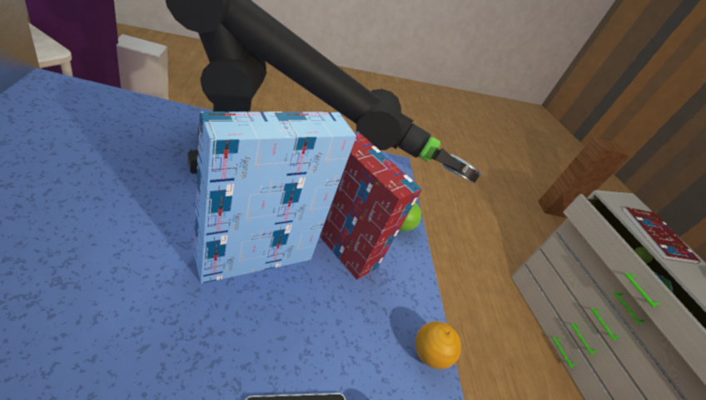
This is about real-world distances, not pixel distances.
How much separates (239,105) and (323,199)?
1.019 feet

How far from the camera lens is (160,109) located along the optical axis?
90.2 centimetres

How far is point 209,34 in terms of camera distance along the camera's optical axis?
695mm

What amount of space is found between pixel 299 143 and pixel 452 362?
0.413 m

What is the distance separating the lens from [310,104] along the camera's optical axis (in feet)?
8.089

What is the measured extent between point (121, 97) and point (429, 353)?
870mm

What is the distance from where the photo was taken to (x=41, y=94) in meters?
0.817

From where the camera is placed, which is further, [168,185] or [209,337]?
[168,185]

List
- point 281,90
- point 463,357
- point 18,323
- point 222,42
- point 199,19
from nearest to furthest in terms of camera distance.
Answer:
point 18,323
point 199,19
point 222,42
point 463,357
point 281,90

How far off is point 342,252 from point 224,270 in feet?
0.710

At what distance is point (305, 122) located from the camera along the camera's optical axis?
514 millimetres

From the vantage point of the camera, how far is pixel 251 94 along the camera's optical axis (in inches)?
29.42

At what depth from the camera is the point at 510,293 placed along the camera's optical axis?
1.769 meters

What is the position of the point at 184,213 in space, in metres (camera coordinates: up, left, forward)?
(-0.025, 0.313, 0.704)

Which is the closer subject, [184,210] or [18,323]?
[18,323]

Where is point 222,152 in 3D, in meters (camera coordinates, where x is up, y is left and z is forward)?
(0.057, 0.154, 0.449)

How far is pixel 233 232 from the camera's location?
1.835 ft
